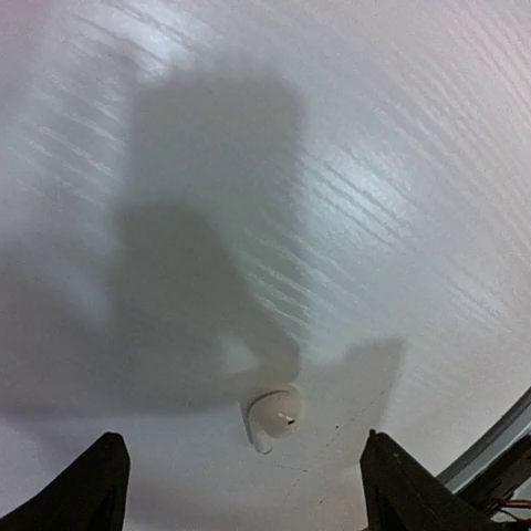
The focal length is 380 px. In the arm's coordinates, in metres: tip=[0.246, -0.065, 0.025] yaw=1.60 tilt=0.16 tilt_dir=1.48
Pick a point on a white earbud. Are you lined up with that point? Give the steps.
White earbud: at (274, 412)
Where the gripper would land: (232, 387)
Offset right in the picture ~ 0.013 m
Offset up in the picture ~ -0.007 m
Picture right, in the arm's axes = (cos(yaw), sin(yaw)) = (cos(1.60), sin(1.60)) = (-0.029, 1.000)
Picture up, in the arm's axes = (-sin(yaw), cos(yaw)) = (-1.000, -0.029)
Move = offset right * picture right + offset up * picture up = 0.013 * (-0.029, 1.000) + (-0.007) * (-1.000, -0.029) = (0.007, 0.013) m
Target = tip + move = (0.246, -0.065) + (0.007, 0.013) = (0.253, -0.052) m
Distance to move = sqrt(0.007**2 + 0.013**2) = 0.015 m
Lined up (within 0.02 m)? 0.015 < 0.02, so yes
